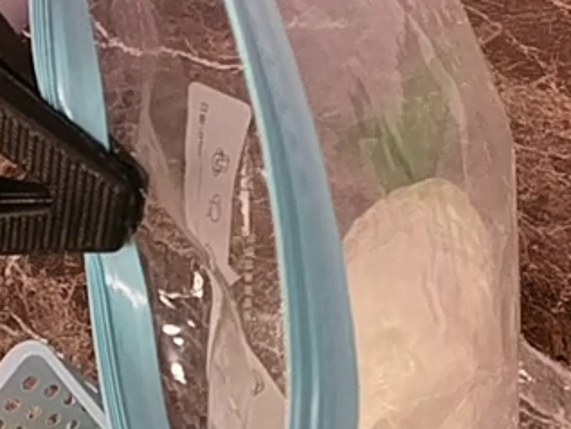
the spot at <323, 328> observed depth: 8 centimeters
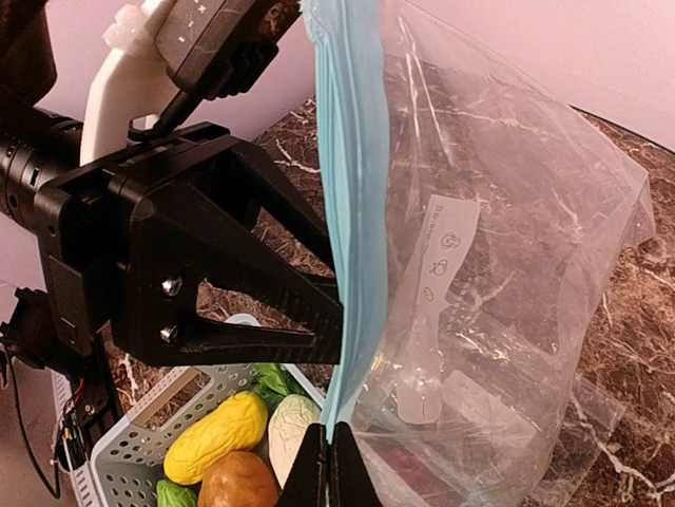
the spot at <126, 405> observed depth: 36 centimeters
